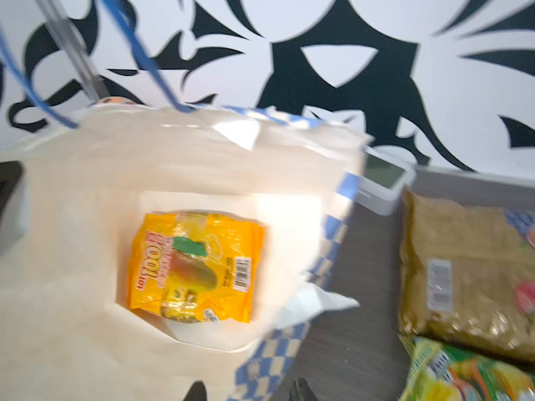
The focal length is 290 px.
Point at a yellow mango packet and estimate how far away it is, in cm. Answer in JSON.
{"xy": [196, 252], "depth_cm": 41.0}
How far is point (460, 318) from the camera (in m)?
0.316
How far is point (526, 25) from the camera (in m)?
0.357
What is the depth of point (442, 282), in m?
0.336
